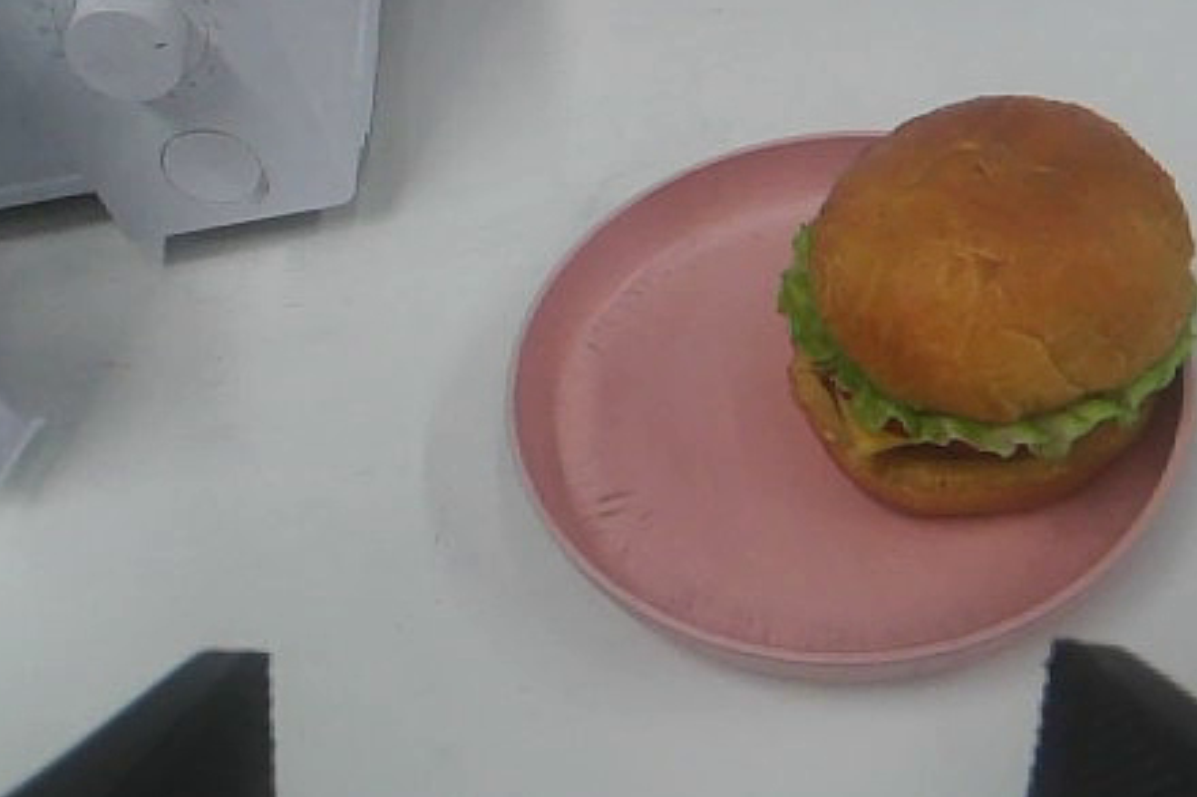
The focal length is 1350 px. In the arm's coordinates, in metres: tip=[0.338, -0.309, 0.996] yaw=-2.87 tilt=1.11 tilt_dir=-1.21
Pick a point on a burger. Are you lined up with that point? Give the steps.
Burger: pixel (994, 292)
Spot straight below the gripper: below the image
Gap right in the image: about 0.068 m
Gap up in the image: about 0.194 m
Image right, in the arm's axes = (cos(yaw), sin(yaw)) = (cos(-2.87), sin(-2.87)) = (-0.963, -0.268)
Image up, in the arm's axes = (-sin(yaw), cos(yaw)) = (0.268, -0.963)
Move = gap right * image right + gap up * image up = 0.068 * (-0.963, -0.268) + 0.194 * (0.268, -0.963) = (-0.013, -0.205) m
New position = tip + move = (0.338, -0.309) + (-0.013, -0.205) = (0.325, -0.514) m
Distance to move = sqrt((-0.013)^2 + (-0.205)^2) = 0.205 m
Lined up (within 0.02 m)? 0.205 >= 0.02, so no
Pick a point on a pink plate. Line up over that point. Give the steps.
Pink plate: pixel (681, 474)
Spot straight below the gripper: below the image
Gap right in the image: about -0.025 m
Gap up in the image: about 0.208 m
Image right, in the arm's axes = (cos(yaw), sin(yaw)) = (cos(-2.87), sin(-2.87)) = (-0.963, -0.268)
Image up, in the arm's axes = (-sin(yaw), cos(yaw)) = (0.268, -0.963)
Move = gap right * image right + gap up * image up = -0.025 * (-0.963, -0.268) + 0.208 * (0.268, -0.963) = (0.080, -0.194) m
New position = tip + move = (0.338, -0.309) + (0.080, -0.194) = (0.418, -0.503) m
Distance to move = sqrt(0.080^2 + (-0.194)^2) = 0.210 m
Lined up before moving (within 0.02 m)? 0.210 >= 0.02, so no
